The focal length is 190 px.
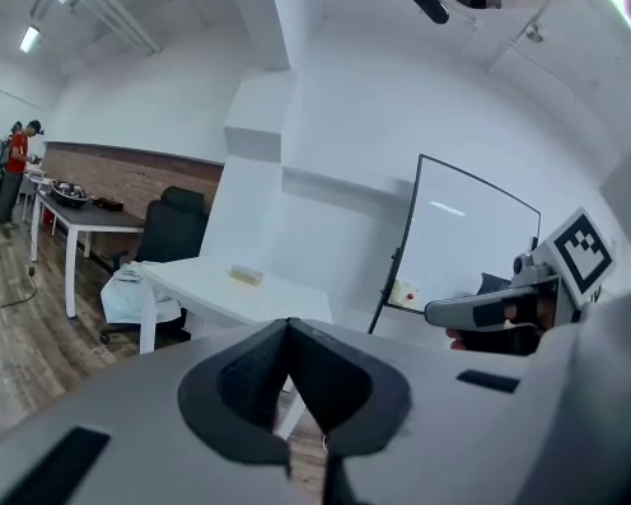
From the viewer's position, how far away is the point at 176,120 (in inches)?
45.45

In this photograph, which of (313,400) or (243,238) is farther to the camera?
(243,238)

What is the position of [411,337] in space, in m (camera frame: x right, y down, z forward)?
(0.743, 0.657, 1.402)

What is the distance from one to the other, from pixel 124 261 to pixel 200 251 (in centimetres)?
55.0

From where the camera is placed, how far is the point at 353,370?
0.232 ft

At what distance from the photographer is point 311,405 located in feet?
0.313

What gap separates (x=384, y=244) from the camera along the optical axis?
1.355 metres

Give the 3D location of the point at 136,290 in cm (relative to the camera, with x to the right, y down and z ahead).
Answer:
(-101.5, 25.9, 82.7)

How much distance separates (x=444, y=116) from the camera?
1.121 meters

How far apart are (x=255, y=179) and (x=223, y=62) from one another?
1324 millimetres

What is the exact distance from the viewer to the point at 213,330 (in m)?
1.232

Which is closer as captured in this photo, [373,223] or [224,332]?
[224,332]

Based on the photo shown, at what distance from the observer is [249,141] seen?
1.043m

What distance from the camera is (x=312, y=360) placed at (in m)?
0.091

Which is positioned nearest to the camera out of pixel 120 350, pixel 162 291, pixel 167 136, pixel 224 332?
pixel 224 332

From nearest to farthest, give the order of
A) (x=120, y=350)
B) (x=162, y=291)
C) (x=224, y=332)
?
1. (x=224, y=332)
2. (x=162, y=291)
3. (x=120, y=350)

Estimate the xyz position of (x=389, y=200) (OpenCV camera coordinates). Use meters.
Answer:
(0.541, -0.362, 1.331)

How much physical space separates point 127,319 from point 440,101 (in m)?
2.533

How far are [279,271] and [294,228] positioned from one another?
1.090 feet

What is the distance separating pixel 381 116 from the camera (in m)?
1.130

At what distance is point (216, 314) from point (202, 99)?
1727 mm

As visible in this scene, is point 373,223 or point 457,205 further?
point 373,223

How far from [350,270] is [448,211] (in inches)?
28.50
